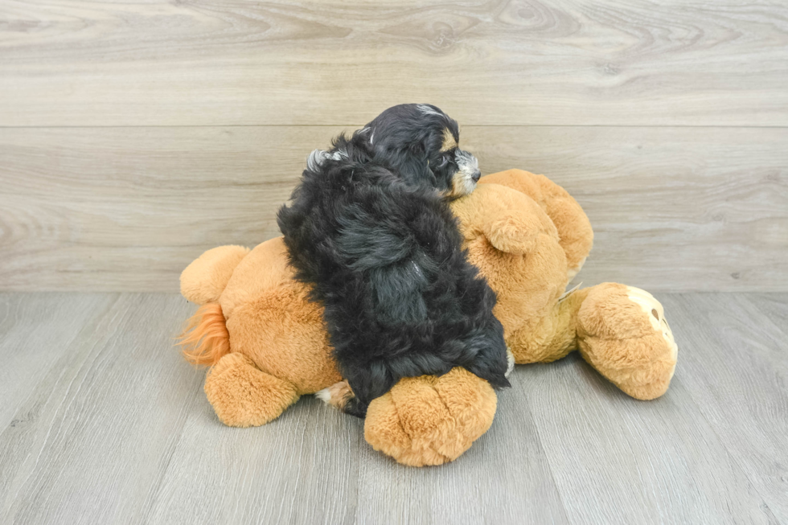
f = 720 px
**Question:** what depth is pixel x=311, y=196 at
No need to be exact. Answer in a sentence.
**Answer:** The camera depth at pixel x=311, y=196 is 0.71m.

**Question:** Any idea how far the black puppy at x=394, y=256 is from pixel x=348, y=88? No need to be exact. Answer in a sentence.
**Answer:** Going straight from the black puppy at x=394, y=256 to pixel x=348, y=88 covers 0.32m.

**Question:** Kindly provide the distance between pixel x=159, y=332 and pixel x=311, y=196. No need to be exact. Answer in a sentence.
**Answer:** The segment joining pixel x=159, y=332 and pixel x=311, y=196 has a length of 0.36m.

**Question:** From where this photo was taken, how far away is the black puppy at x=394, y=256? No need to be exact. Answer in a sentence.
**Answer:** Relative to the camera, the black puppy at x=394, y=256 sits at a depth of 0.67m.

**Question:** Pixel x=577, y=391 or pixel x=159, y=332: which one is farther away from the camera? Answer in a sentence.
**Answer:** As for pixel x=577, y=391 and pixel x=159, y=332, the farther away is pixel x=159, y=332.

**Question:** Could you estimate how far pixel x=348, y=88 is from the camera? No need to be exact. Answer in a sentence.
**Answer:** From the lens, pixel x=348, y=88 is about 0.90m away.

